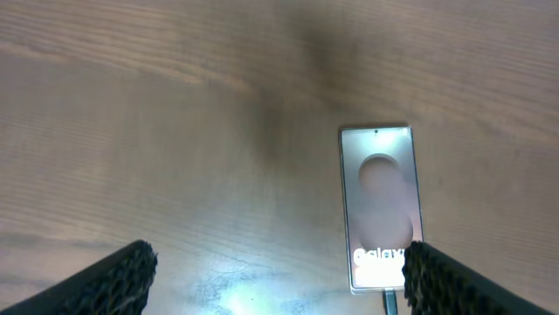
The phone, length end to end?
16.2 cm
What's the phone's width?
7.7 cm
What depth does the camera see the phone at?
29.2 cm
